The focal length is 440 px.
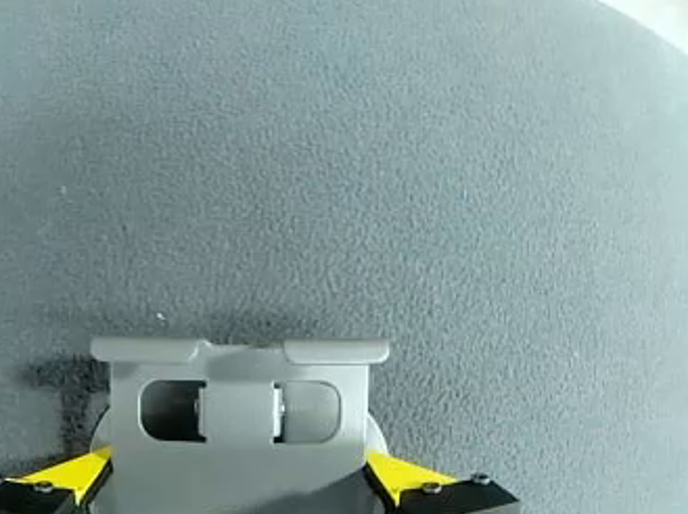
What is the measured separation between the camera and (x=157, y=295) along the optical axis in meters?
0.10

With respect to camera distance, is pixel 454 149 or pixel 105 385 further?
pixel 454 149

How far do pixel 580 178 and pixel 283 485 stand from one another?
140 mm

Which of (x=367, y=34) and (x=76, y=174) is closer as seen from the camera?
(x=76, y=174)

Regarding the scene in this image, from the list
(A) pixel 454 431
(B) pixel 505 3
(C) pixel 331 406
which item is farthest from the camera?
(B) pixel 505 3

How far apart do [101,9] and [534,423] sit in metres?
0.20

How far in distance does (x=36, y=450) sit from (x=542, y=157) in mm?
182

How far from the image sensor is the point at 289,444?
0.298 feet

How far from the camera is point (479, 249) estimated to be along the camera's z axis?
0.13 m

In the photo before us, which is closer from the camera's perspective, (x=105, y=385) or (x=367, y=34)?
(x=105, y=385)

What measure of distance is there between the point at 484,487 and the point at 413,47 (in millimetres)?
130

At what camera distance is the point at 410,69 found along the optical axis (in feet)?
0.44

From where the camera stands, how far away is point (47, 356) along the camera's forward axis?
0.310ft

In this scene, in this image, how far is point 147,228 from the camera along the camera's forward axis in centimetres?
10.7

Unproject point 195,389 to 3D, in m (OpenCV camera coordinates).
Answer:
(-0.032, 0.029, 0.091)

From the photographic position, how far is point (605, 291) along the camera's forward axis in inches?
5.49

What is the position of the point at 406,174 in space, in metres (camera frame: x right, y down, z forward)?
(0.019, -0.024, 0.127)

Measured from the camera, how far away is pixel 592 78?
0.523 ft

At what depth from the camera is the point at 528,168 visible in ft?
0.46

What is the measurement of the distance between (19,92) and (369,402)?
0.14 m

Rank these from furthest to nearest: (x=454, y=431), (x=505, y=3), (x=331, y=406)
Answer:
(x=505, y=3) → (x=454, y=431) → (x=331, y=406)

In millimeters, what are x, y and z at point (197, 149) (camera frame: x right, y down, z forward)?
(-39, -30, 114)

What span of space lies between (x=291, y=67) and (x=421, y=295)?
7.7 centimetres
